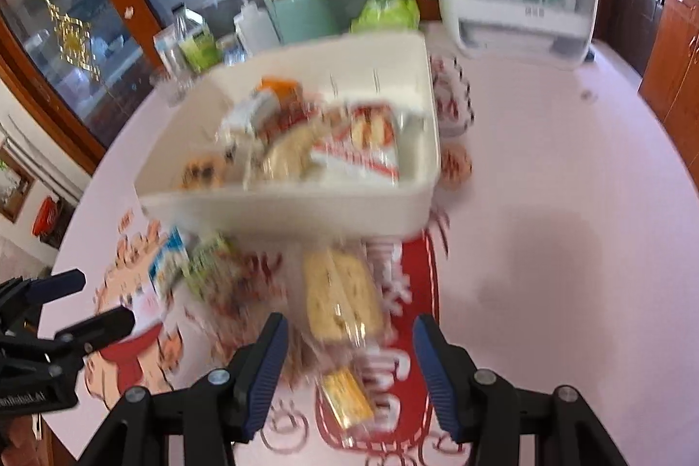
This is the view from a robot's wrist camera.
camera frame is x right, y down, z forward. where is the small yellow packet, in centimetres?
(-0.2, 11.1, 19.4)

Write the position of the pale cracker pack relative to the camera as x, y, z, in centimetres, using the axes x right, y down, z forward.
(-0.6, 3.8, 22.0)

